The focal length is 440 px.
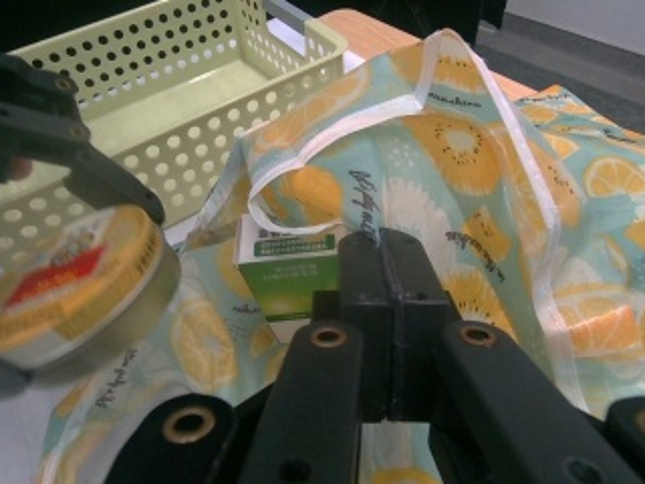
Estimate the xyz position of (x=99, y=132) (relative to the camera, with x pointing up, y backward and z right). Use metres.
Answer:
(0.108, -0.433, -0.218)

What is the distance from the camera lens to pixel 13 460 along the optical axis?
24.5 cm

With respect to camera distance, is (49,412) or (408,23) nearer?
(49,412)

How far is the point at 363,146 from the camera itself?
0.152m

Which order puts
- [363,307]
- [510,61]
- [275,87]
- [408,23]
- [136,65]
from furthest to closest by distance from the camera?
1. [510,61]
2. [408,23]
3. [136,65]
4. [275,87]
5. [363,307]

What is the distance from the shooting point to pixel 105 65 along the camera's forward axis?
1.397 feet

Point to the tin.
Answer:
(71, 289)

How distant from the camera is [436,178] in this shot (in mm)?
155

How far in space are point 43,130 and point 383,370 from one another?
0.518 ft

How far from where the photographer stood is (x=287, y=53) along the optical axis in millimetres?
408

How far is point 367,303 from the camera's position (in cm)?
7.9

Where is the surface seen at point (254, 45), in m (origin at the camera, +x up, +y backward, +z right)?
(0.204, -0.456, -0.070)

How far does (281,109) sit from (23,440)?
26.3cm

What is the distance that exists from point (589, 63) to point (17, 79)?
1.767 metres

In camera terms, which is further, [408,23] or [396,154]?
[408,23]

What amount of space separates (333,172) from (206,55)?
39.0 cm

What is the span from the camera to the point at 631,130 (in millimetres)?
1268

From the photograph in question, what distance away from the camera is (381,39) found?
531mm
